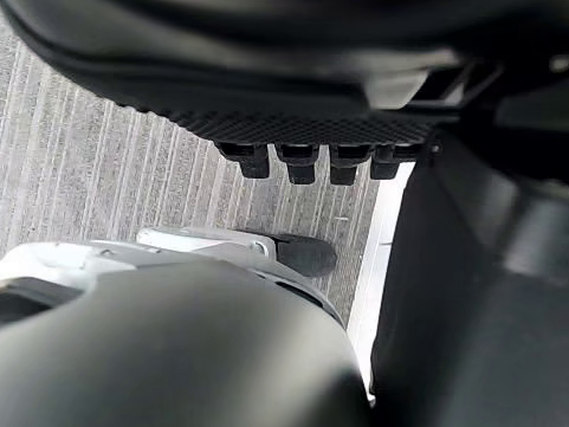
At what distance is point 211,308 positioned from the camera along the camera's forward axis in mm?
83

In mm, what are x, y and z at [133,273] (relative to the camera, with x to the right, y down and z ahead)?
(-39, 16, 95)

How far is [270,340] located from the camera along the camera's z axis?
0.079 meters

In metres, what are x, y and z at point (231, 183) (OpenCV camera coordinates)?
(-0.087, -0.048, 0.610)

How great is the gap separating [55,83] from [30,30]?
0.697 metres

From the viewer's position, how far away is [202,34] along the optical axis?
0.050 meters

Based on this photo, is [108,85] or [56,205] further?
[56,205]

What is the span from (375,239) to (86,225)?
1.572ft

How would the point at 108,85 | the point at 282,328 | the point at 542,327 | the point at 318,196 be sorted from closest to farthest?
the point at 542,327
the point at 108,85
the point at 282,328
the point at 318,196

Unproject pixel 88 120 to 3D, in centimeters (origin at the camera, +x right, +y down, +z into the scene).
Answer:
(-31.9, -15.1, 63.1)

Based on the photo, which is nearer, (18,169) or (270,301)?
(270,301)

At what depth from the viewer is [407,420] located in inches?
2.27

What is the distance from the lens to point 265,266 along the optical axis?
0.160 m

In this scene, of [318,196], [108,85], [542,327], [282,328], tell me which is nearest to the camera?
[542,327]

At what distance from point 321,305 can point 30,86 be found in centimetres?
70.3

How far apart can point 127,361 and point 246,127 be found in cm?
5.0

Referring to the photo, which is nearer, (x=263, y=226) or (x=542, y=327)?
(x=542, y=327)

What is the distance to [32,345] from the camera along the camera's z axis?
2.56 inches

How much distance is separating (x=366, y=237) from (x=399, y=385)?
0.549 meters

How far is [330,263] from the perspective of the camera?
59.4cm

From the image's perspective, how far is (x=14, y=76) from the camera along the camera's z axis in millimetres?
644

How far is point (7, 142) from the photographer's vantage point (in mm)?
636

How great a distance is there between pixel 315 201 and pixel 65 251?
1.635ft
